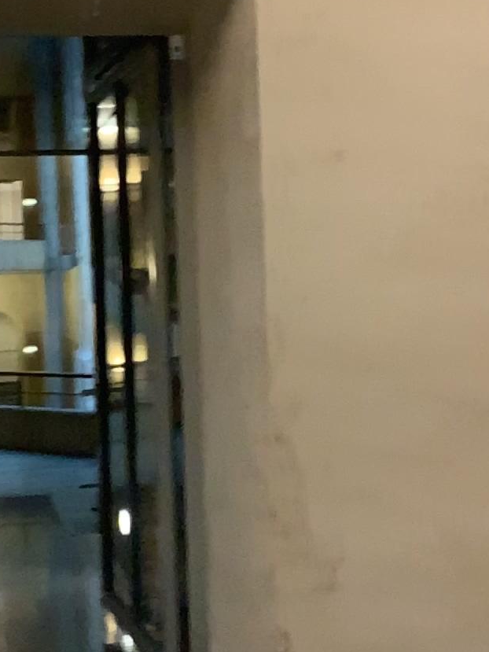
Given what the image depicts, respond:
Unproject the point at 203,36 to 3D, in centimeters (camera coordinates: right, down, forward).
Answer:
(-15, -104, 446)

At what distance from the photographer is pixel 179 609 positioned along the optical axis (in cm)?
482

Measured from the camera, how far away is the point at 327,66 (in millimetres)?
4185

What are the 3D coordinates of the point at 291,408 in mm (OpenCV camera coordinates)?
(155, 272, 4194)

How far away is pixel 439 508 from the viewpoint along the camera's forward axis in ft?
14.2

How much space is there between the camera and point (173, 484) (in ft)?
15.8

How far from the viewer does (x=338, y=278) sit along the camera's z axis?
4.22 m

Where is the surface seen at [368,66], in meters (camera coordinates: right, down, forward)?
(0.42, -0.88, 4.24)

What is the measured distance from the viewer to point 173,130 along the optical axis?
4.65m

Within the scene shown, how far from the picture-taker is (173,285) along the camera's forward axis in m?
4.67

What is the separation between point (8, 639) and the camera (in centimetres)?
485

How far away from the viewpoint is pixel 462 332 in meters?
4.33
